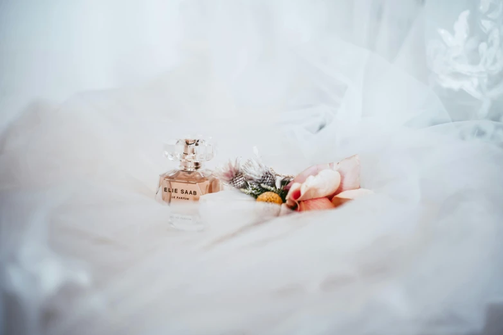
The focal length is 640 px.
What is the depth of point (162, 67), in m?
0.758
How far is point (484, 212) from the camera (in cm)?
56.4
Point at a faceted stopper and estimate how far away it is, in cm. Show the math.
Pixel: (190, 150)
Edge pixels: (164, 149), (214, 151)
Span in pixels = √((214 − 164)² + (151 − 149)²) = 50 px
Physical span ≈ 5.4 cm
Depth = focal length × physical span / span in pixels = 640 × 5.4 / 50 = 69.1 cm
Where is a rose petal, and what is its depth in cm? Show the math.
Pixel: (314, 187)
Edge pixels: (286, 198), (339, 176)
Span in pixels = √((339 − 286)² + (198 − 176)²) = 57 px
Physical span ≈ 5.8 cm
Depth = focal length × physical span / span in pixels = 640 × 5.8 / 57 = 65.1 cm
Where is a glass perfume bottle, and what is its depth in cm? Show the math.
Pixel: (187, 181)
Edge pixels: (181, 228), (193, 139)
Span in pixels = √((193 − 181)² + (228 − 139)²) = 90 px
Physical span ≈ 9.5 cm
Depth = focal length × physical span / span in pixels = 640 × 9.5 / 90 = 67.6 cm
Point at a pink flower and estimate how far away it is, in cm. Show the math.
Pixel: (324, 183)
Edge pixels: (286, 198), (359, 168)
Span in pixels = √((359 − 286)² + (198 − 168)²) = 79 px
Physical span ≈ 8.0 cm
Depth = focal length × physical span / span in pixels = 640 × 8.0 / 79 = 64.8 cm
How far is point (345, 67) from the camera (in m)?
0.730
